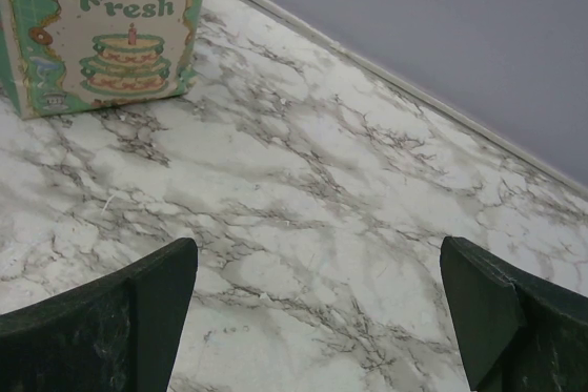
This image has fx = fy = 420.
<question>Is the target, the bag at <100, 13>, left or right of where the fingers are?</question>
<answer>Left.</answer>
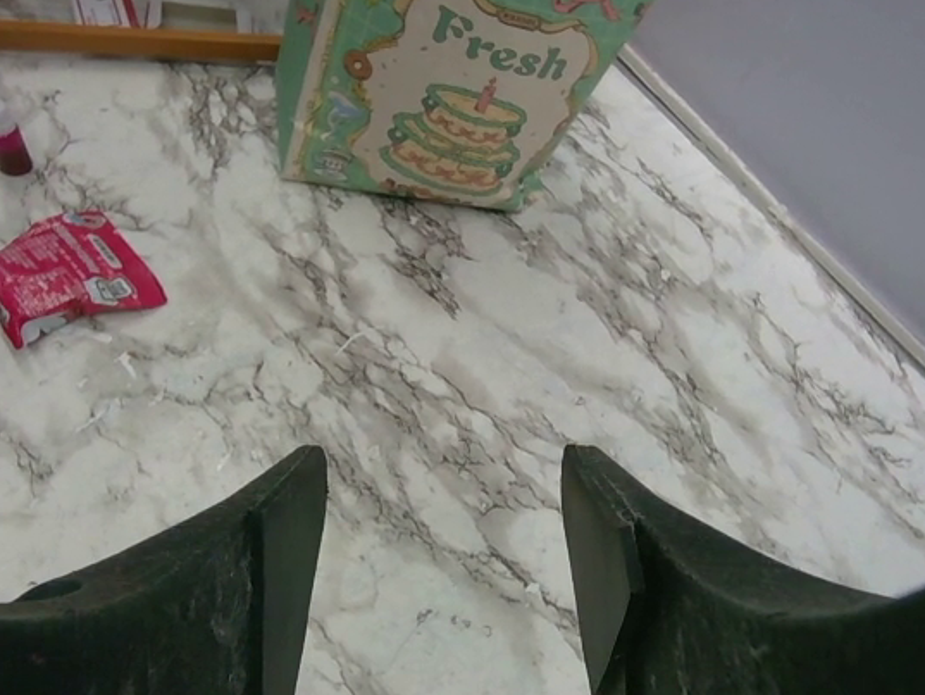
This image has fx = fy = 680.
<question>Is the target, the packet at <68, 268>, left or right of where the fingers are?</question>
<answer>Left.</answer>
